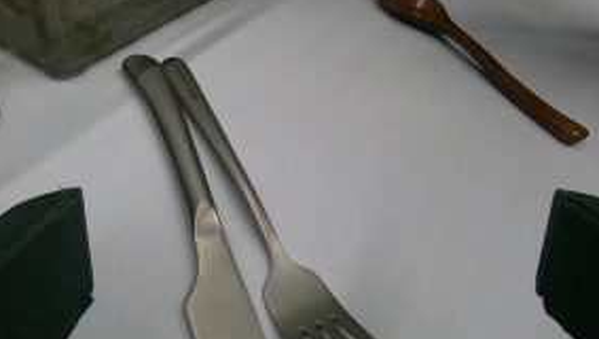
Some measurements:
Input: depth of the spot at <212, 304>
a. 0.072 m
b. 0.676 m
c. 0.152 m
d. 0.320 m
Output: c
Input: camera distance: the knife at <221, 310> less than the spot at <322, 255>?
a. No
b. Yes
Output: b
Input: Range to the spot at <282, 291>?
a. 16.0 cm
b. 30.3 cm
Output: a
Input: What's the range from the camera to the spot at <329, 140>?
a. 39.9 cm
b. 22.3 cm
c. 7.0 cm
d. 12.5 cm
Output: b
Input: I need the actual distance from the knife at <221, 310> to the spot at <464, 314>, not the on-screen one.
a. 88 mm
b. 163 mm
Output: a
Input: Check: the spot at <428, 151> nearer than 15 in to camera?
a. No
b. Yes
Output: b
